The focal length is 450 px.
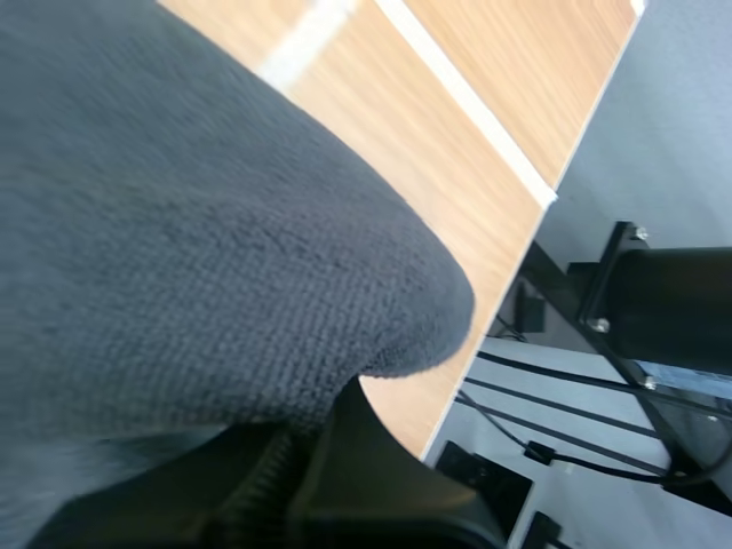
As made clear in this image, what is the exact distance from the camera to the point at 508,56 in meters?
0.224

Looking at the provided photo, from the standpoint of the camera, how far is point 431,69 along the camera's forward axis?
0.197 m

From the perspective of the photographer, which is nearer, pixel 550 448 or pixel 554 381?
pixel 550 448

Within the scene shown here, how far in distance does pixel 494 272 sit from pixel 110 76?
174 mm

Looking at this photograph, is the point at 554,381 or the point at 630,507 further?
the point at 554,381

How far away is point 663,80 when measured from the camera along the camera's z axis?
0.599m

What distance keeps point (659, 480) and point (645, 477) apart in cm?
1.3

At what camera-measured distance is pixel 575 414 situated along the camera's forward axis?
61.2 cm

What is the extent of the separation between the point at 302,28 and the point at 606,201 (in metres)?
0.823

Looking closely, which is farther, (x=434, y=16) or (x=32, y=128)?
(x=434, y=16)

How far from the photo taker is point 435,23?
0.199m

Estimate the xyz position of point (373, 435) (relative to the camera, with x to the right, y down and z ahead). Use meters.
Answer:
(0.000, 0.030, 0.081)

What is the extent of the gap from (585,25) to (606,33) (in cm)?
2.2

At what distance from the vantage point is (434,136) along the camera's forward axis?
198mm

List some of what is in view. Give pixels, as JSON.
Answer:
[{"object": "towel", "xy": [206, 229]}]

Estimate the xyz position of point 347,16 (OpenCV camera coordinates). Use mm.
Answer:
(-10, -101, 174)

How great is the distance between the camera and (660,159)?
702mm

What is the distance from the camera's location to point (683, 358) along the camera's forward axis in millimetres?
251
